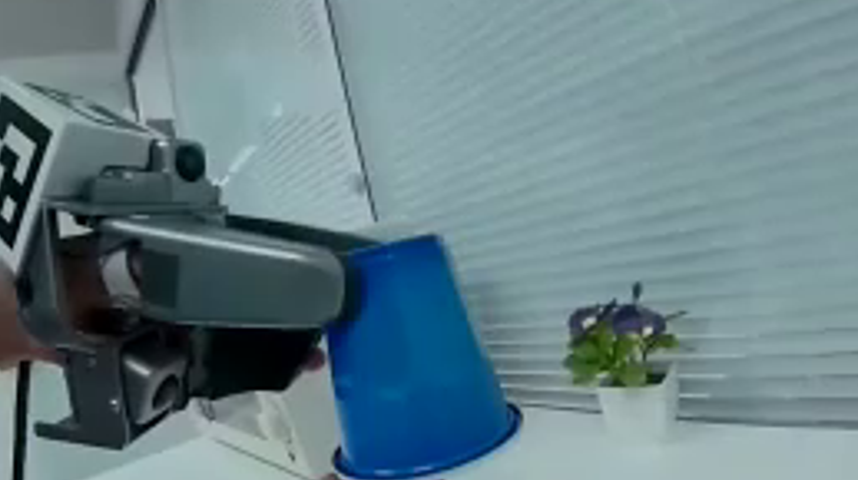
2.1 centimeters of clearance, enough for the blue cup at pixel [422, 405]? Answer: no
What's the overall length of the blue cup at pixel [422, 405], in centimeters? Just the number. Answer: 7
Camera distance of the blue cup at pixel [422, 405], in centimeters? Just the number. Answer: 15
